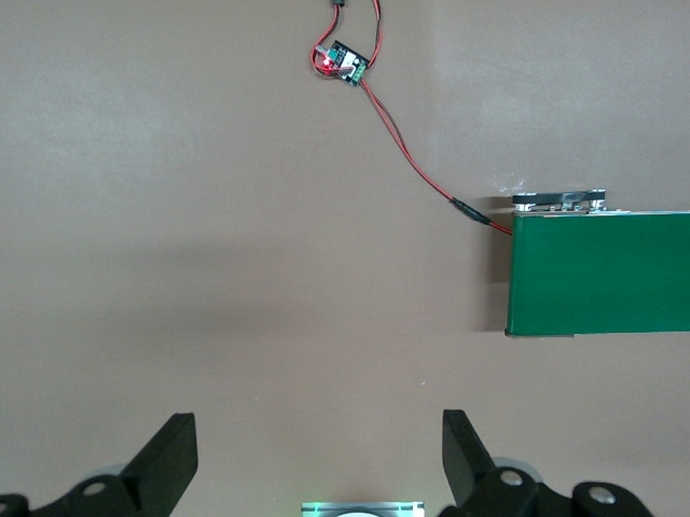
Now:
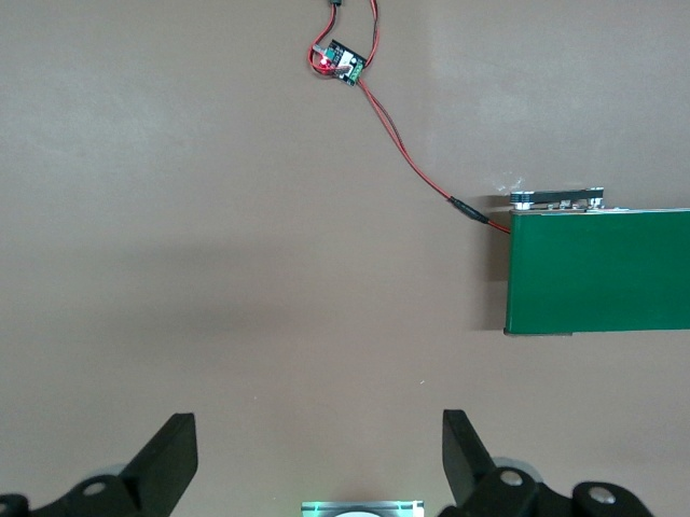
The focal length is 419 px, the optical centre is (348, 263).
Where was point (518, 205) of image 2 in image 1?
[520, 206]
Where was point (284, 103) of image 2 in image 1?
[286, 104]
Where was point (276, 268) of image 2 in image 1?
[278, 269]
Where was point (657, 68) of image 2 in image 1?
[659, 70]
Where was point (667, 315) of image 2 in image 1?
[669, 316]
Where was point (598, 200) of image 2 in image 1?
[600, 202]
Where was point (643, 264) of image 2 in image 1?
[644, 266]
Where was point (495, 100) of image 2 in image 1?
[497, 102]
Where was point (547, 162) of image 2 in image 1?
[549, 163]
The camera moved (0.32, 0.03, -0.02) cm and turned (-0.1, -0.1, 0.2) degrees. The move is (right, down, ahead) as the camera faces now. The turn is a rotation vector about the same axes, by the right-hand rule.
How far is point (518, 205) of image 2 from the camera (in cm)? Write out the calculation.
In image 1: (520, 206)
Lens distortion: small
With the camera's turn undone = (520, 206) rotated by (0.1, 0.1, -0.2) degrees = (521, 205)
Shift in x = 521 - 518 = 3 px, too small to triangulate
Depth: about 49.0 cm
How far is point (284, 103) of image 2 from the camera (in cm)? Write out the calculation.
In image 1: (286, 104)
Lens distortion: small
With the camera's turn undone = (286, 104) rotated by (0.1, 0.1, -0.2) degrees = (286, 103)
Shift in x = 286 - 284 = 2 px, too small to triangulate
Depth: about 52.7 cm
